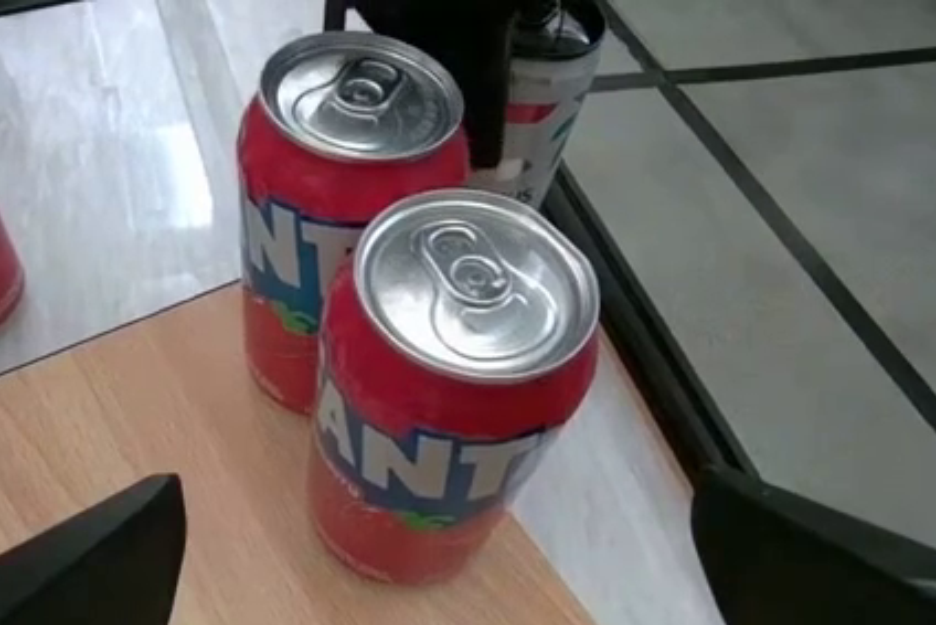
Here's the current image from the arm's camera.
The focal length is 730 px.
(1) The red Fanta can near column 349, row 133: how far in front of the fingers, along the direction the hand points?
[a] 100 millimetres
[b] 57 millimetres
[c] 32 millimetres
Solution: a
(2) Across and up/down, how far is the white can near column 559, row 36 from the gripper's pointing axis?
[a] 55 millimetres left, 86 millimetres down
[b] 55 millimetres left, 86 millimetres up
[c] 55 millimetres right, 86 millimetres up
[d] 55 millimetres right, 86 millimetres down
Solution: c
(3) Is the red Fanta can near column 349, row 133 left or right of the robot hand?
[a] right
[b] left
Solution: b
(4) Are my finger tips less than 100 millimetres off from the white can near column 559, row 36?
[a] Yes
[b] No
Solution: b
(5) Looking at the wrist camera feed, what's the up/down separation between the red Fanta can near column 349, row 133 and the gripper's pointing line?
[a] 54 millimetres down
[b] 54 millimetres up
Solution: b
